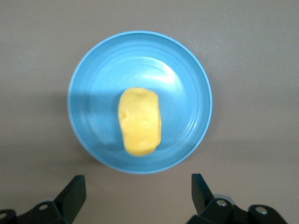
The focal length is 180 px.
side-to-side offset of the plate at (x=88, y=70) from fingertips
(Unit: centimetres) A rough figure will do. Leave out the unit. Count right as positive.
-7
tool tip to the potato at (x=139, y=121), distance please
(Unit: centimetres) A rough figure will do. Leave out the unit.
8
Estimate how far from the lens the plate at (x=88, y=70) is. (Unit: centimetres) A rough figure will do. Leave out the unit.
25
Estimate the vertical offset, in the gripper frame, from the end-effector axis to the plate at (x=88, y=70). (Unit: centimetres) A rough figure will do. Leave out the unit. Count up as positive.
+11
